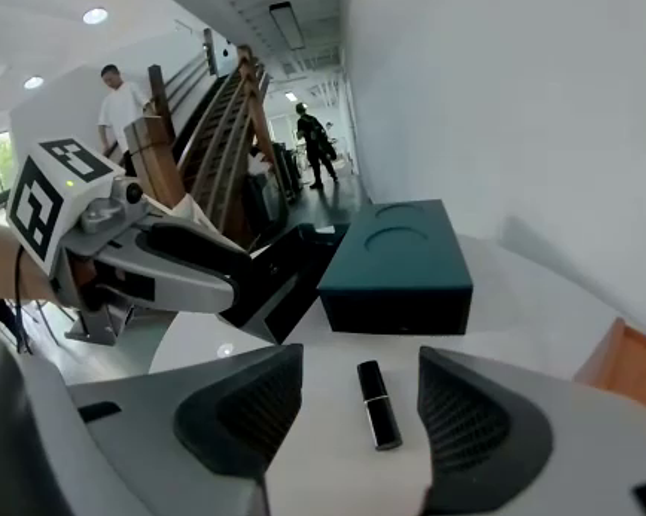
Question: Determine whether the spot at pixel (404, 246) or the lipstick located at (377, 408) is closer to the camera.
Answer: the lipstick located at (377, 408)

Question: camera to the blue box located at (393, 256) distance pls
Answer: 24.3 centimeters

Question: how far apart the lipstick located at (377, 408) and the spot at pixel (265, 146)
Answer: 320.1 centimeters

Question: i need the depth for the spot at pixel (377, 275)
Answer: 22.2 centimeters

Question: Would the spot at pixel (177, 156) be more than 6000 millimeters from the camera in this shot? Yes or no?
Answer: no

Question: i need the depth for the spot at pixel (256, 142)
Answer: 280.6 centimeters

